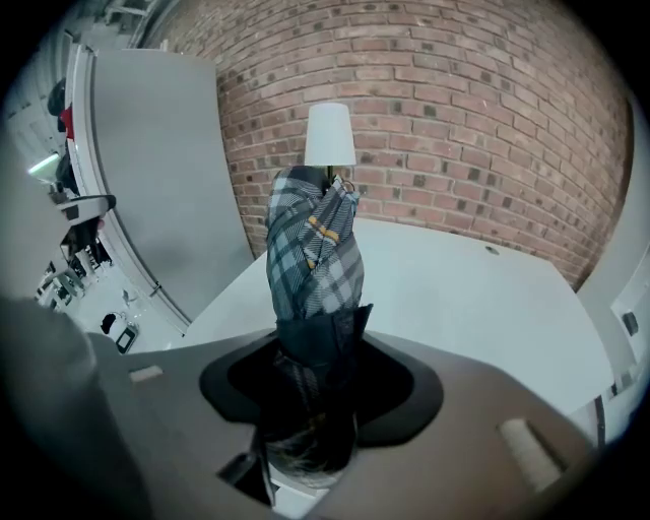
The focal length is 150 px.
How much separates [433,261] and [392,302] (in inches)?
7.83

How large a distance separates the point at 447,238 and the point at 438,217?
0.08m

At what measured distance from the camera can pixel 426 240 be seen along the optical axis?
0.45m

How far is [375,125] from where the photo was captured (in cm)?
39.2

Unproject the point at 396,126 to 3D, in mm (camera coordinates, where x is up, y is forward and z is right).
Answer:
(401, 372, 233)

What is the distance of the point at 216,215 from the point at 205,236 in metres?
0.10

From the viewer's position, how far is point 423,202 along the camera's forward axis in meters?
0.48

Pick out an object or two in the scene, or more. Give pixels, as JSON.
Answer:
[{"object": "folded plaid umbrella", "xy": [313, 244]}]

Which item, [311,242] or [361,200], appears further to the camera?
[361,200]

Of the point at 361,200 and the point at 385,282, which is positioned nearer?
the point at 385,282

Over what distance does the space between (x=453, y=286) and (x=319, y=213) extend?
14.63 inches

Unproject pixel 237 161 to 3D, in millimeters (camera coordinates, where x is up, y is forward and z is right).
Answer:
(448, 626, -410)

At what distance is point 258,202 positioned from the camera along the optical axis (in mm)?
725

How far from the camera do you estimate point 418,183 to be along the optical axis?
0.45 meters

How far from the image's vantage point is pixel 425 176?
1.398ft

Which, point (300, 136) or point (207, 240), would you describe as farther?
point (207, 240)

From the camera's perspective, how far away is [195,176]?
1.491 feet

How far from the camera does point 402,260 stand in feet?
1.23
